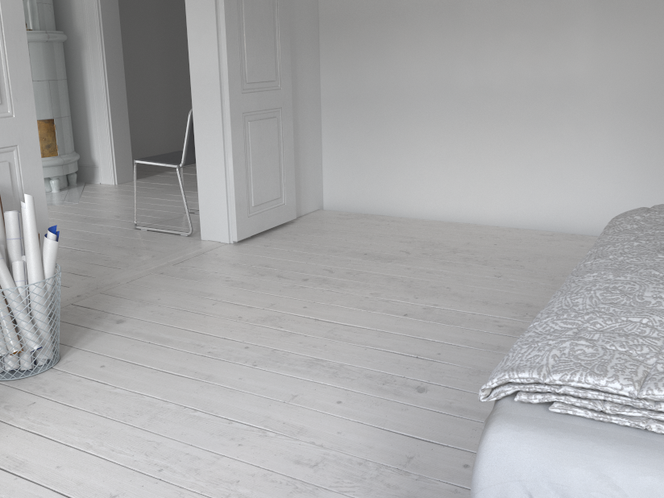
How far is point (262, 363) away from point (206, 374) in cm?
21

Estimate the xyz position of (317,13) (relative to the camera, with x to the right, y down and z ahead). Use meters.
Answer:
(-0.10, -1.62, 4.87)

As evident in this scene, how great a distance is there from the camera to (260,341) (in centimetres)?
283

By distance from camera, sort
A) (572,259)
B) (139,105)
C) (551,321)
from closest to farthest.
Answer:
(551,321) → (572,259) → (139,105)

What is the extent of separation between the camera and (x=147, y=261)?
3947 millimetres

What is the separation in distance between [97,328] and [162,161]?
1.80 m

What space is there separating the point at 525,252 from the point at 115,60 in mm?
4081

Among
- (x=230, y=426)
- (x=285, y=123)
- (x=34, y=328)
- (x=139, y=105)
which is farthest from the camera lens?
(x=139, y=105)

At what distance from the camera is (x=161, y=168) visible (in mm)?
7228

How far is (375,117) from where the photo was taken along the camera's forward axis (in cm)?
485

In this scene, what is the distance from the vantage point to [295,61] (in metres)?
4.69

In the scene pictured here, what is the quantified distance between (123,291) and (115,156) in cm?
319

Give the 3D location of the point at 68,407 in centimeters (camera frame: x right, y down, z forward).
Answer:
(-86, 52, 232)

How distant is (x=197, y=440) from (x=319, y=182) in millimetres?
3218

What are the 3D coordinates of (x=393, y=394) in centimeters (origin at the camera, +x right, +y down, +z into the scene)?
(20, 48, 238)

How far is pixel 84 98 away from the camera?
20.7 feet

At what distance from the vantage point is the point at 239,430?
2.16 m

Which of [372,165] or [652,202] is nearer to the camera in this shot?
[652,202]

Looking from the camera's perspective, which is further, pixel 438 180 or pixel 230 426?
pixel 438 180

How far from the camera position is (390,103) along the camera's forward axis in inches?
188

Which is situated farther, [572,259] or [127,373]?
[572,259]

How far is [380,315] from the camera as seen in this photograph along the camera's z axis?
308 centimetres

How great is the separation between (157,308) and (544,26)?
2743 millimetres
